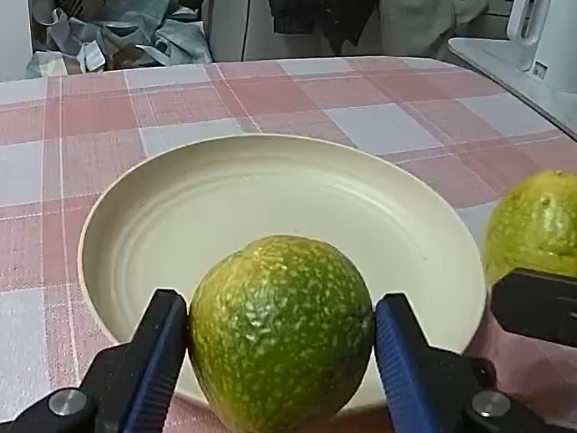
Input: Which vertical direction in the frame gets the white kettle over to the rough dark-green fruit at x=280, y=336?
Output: down
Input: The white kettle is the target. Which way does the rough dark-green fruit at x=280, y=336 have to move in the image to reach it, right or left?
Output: right
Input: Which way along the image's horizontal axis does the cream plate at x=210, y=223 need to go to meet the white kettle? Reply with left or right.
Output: right
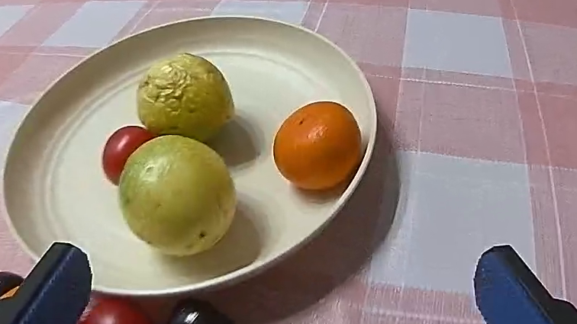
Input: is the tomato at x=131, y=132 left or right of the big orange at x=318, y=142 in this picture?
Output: left
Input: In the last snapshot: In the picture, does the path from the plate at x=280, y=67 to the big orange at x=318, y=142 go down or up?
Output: down
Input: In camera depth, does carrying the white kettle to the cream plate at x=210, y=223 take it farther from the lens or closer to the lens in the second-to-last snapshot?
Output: closer
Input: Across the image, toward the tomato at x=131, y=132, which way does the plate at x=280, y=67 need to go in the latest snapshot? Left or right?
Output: left
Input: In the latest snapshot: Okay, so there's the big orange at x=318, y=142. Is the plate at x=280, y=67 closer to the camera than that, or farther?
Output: farther
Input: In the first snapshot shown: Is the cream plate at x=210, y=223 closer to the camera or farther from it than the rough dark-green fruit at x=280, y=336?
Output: farther
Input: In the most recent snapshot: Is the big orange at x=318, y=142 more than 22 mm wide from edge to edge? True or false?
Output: True
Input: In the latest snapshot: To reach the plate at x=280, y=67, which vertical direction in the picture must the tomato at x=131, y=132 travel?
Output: up
